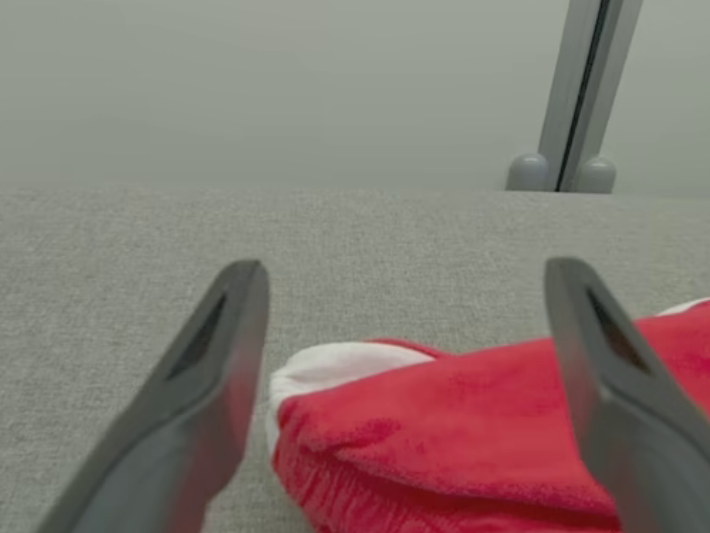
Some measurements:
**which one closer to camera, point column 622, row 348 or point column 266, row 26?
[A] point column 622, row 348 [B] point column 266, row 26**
[A]

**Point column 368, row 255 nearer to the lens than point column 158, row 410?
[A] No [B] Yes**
[A]

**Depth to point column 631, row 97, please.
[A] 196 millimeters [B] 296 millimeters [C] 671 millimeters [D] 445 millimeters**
[C]

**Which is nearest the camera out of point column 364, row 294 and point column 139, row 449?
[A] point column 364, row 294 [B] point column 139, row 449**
[B]

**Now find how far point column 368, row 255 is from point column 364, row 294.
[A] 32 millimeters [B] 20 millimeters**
[A]

